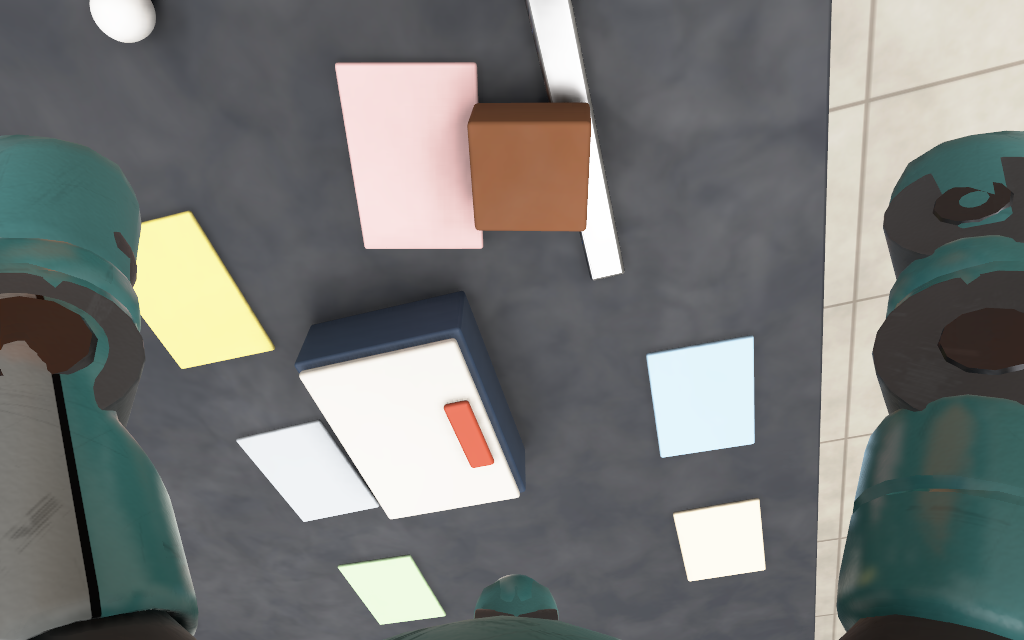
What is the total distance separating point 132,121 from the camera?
0.282 m

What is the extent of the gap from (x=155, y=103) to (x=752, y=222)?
0.924 feet

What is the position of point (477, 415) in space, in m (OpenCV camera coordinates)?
(-0.018, 0.051, 0.334)

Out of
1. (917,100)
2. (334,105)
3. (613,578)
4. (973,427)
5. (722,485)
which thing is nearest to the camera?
(973,427)

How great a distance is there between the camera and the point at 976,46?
3.482ft

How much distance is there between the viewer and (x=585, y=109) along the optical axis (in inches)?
10.26

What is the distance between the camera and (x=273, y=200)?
0.305m

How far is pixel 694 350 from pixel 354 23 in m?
0.239

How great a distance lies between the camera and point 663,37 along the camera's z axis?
26.0cm

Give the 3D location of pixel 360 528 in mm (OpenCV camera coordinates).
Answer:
(-111, 153, 462)

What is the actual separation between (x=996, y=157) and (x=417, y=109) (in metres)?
0.228

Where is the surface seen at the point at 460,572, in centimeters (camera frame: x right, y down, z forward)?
(-4.1, 19.9, 49.6)

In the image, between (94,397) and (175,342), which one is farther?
(175,342)

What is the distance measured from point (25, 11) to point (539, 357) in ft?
0.919

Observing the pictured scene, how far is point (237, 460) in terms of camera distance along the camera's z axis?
417 millimetres

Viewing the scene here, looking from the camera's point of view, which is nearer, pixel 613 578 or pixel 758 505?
pixel 758 505

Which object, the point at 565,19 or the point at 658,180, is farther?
the point at 658,180

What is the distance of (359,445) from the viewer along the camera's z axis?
34.8 centimetres

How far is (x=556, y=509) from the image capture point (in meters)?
0.448

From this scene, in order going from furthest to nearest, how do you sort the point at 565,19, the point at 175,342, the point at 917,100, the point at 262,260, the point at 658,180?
the point at 917,100
the point at 175,342
the point at 262,260
the point at 658,180
the point at 565,19

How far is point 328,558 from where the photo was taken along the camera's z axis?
0.485 m

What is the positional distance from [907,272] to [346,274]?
283mm

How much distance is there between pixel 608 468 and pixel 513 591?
26.6 cm
